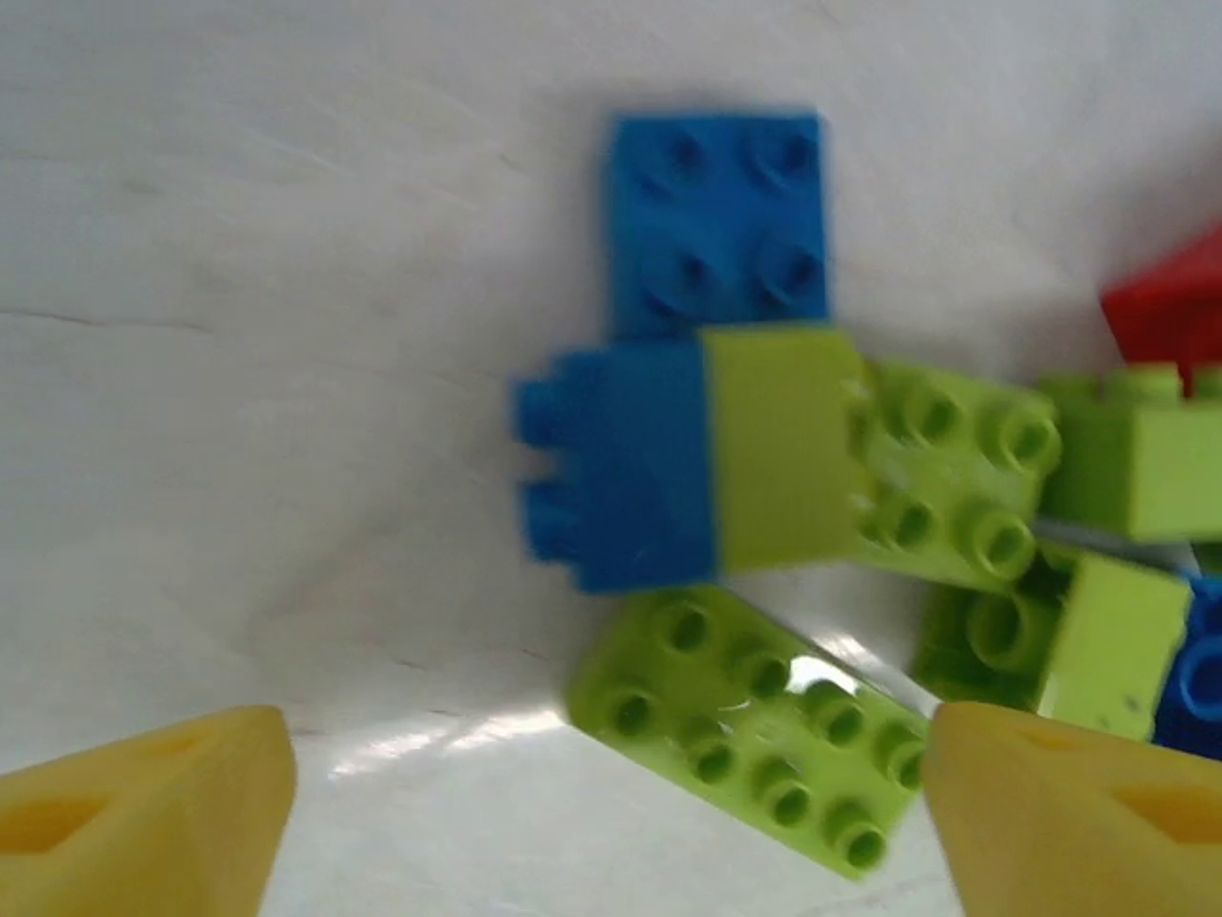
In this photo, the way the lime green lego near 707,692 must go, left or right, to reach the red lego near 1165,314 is right.
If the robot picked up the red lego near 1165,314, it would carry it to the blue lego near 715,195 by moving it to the left in the frame.
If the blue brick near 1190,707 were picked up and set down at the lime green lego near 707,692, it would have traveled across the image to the left.
